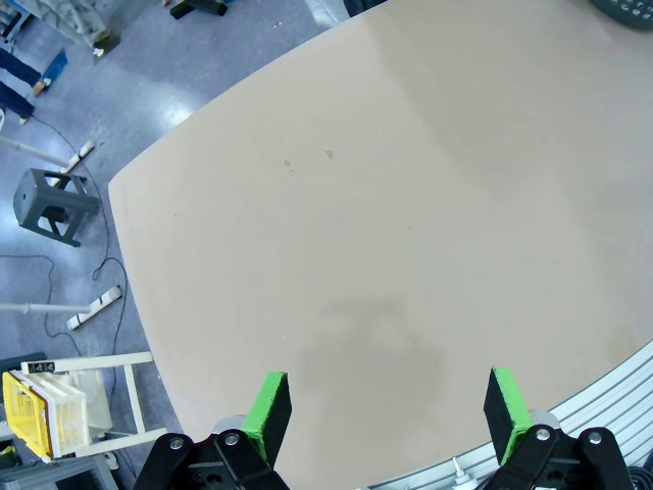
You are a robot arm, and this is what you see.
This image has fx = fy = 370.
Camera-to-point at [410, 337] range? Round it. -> 0.40 m
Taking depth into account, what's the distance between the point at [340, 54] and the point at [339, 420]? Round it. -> 0.48 m
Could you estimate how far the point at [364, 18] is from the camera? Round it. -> 0.47 m
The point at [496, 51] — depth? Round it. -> 0.41 m
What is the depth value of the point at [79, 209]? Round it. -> 1.68 m
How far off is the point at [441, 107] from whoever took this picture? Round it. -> 0.42 m
